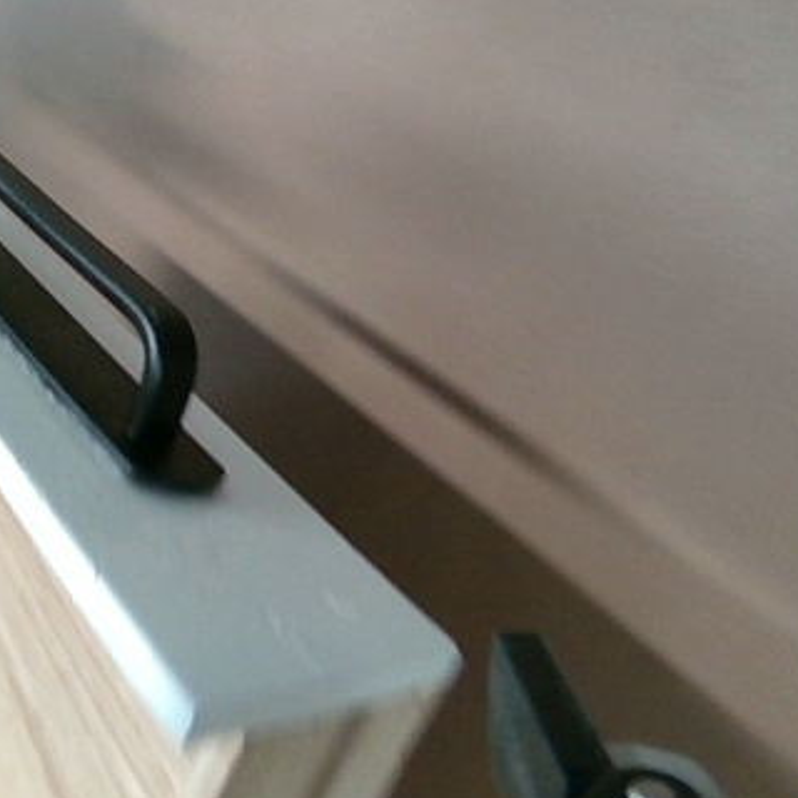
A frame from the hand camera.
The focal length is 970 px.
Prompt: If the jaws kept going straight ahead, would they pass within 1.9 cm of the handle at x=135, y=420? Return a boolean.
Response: false

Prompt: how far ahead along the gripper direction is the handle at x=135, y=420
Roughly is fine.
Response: approximately 8 cm

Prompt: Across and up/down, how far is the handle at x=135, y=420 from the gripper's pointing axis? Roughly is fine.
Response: left by 2 cm, up by 2 cm

